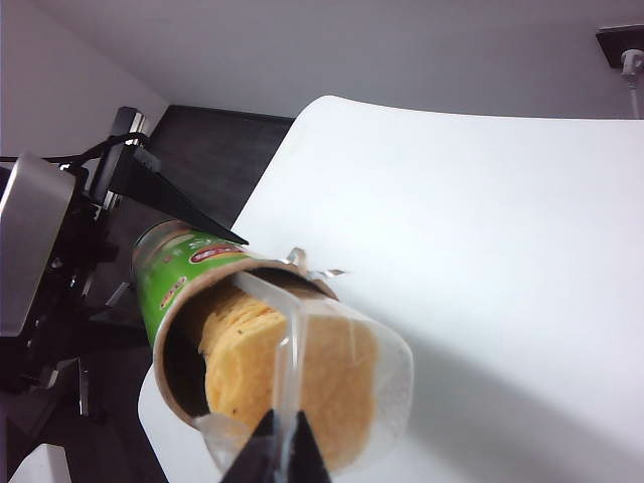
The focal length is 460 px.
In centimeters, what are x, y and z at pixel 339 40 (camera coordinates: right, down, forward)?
(2.8, -46.8, 107.9)

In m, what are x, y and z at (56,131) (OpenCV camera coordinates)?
(-1.465, -0.589, 2.487)

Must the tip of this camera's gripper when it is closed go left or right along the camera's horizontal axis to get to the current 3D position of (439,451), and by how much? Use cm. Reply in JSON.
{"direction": "right", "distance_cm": 8.1}

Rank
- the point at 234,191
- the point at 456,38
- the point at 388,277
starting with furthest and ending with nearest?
the point at 234,191 → the point at 456,38 → the point at 388,277

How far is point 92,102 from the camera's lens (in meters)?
2.566

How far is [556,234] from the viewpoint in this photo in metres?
0.314

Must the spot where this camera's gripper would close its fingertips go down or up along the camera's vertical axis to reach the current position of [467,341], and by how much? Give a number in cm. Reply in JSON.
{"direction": "down", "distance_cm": 3.4}

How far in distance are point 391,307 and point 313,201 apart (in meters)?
0.193

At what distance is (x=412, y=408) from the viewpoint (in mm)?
324

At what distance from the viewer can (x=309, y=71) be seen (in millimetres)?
1306

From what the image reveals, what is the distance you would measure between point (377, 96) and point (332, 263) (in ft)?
2.957

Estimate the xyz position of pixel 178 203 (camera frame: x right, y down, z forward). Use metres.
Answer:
(-0.087, -0.021, 0.268)

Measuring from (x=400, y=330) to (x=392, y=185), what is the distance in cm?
15.3

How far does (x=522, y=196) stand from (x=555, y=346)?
118mm

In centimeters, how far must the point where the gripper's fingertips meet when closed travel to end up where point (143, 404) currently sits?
54.2

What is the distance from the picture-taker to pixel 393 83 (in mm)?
1136

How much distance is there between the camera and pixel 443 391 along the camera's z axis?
0.315m

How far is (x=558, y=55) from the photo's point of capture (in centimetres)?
78.0

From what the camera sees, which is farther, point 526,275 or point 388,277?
point 388,277

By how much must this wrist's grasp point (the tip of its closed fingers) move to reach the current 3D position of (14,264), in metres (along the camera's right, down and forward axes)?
(-0.117, -0.027, 0.089)

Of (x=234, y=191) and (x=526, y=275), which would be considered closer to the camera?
(x=526, y=275)

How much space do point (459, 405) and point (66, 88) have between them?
2.775 meters

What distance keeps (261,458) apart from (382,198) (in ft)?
1.258

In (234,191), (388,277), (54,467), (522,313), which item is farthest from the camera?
(234,191)

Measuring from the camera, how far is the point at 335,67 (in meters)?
1.210

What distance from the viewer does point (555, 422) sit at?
26.2 centimetres

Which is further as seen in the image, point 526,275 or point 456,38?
point 456,38
